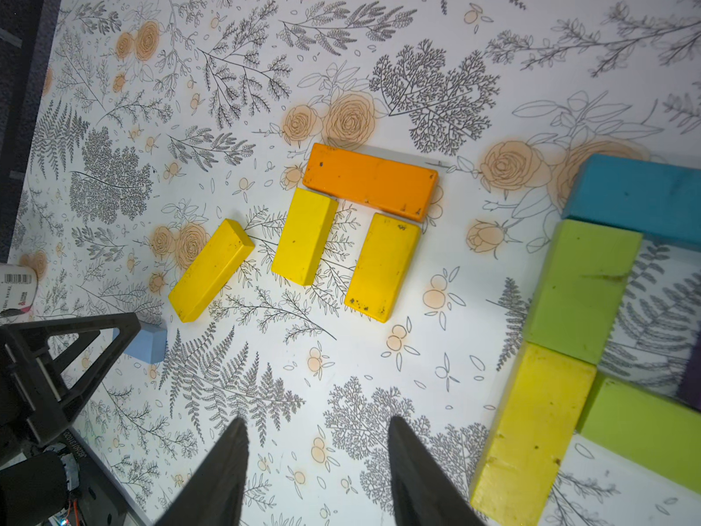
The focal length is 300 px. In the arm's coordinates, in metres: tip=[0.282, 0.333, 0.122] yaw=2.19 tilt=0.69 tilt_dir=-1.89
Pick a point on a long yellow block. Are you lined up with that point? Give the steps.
Long yellow block: pixel (550, 382)
Going straight down, the gripper lands at: (387, 360)
Gap right in the picture ≈ 0.082 m
Gap up in the picture ≈ 0.002 m
Picture right, in the arm's axes = (cos(yaw), sin(yaw)) = (cos(2.19), sin(2.19)) = (-0.580, 0.814)
Picture up, in the arm's axes = (-sin(yaw), cos(yaw)) = (-0.814, -0.580)
Move = gap right × picture right + gap up × picture up = 0.082 × (-0.580, 0.814) + 0.002 × (-0.814, -0.580) = (-0.049, 0.066) m
Target = tip + move = (0.282, 0.333) + (-0.049, 0.066) = (0.233, 0.399) m
Distance to move = √((-0.049)² + 0.066²) = 0.082 m
Lined up (within 0.02 m)? 0.082 ≥ 0.02, so no
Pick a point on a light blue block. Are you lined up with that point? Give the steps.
Light blue block: pixel (640, 207)
Going straight down, the gripper lands at: (387, 360)
Gap right in the picture ≈ 0.117 m
Gap up in the picture ≈ 0.078 m
Picture right, in the arm's axes = (cos(yaw), sin(yaw)) = (cos(2.19), sin(2.19)) = (-0.580, 0.814)
Picture up, in the arm's axes = (-sin(yaw), cos(yaw)) = (-0.814, -0.580)
Move = gap right × picture right + gap up × picture up = 0.117 × (-0.580, 0.814) + 0.078 × (-0.814, -0.580) = (-0.131, 0.050) m
Target = tip + move = (0.282, 0.333) + (-0.131, 0.050) = (0.151, 0.383) m
Distance to move = √((-0.131)² + 0.050²) = 0.140 m
Lined up (within 0.02 m)? 0.140 ≥ 0.02, so no
